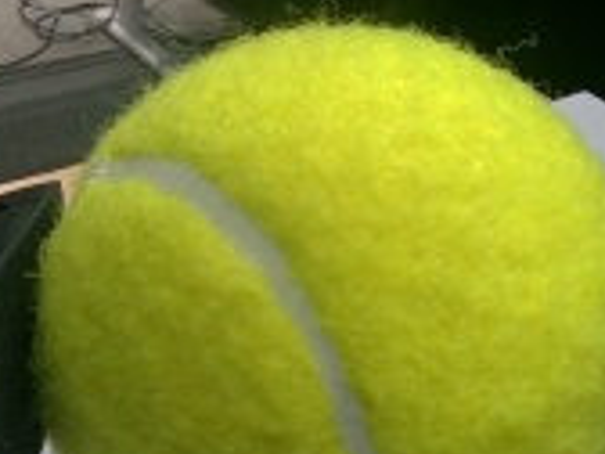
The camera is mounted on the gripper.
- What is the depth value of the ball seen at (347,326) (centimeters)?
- That's 7.0cm.
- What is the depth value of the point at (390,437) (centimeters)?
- Roughly 7.0cm.
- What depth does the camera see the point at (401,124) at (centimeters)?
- 7.6cm or so.
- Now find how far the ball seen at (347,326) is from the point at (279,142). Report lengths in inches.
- 0.7in
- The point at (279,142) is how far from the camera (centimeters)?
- I'd estimate 7.5cm.
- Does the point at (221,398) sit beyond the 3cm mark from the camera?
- yep
